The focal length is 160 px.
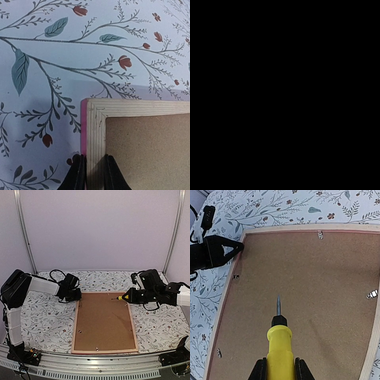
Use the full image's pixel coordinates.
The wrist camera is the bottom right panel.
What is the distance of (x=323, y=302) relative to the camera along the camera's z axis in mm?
257

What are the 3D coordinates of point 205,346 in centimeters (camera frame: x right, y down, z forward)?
(-20.5, 16.1, 37.0)

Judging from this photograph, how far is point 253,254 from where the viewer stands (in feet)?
1.181

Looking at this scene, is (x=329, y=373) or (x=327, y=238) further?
(x=327, y=238)

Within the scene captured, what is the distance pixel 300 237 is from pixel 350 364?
0.807 ft

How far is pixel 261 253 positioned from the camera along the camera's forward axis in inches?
13.72

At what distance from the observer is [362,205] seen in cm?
28.2

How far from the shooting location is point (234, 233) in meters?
0.438

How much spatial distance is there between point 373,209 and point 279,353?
315 mm

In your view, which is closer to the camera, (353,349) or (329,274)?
(353,349)

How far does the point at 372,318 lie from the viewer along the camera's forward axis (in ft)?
0.705

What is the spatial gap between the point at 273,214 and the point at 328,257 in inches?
7.97

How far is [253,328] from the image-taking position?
30.3cm

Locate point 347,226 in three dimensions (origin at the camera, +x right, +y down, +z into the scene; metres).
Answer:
(0.118, -0.109, 0.277)

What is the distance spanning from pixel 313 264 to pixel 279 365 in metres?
0.223

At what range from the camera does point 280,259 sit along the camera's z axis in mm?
321
